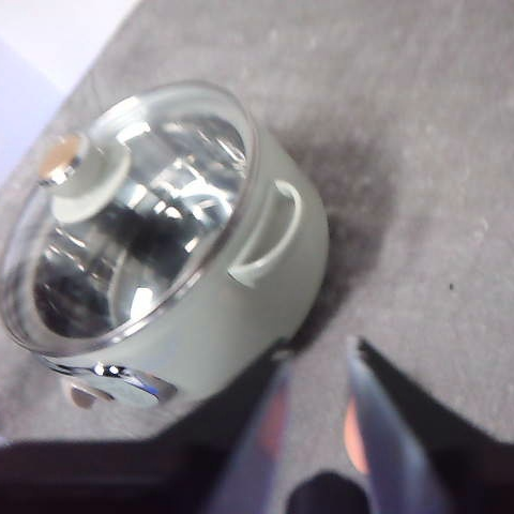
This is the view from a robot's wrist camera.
Prompt: After spinning the image half a turn, is the lid on the left-hand side?
Response: No.

Prompt: Would a gripper entering from the left border of the photo reach the pot located at (166, 256) sooner than one entering from the right border?
Response: Yes.

Prompt: Compared with panning left, does panning the camera right carry less or more chance of the pot located at (166, 256) blocking the middle of the view?
Response: Less.

Prompt: As the camera sees it, are both 'the gripper isn't left of the lid' and 'the lid isn't right of the gripper' true?
Response: Yes.

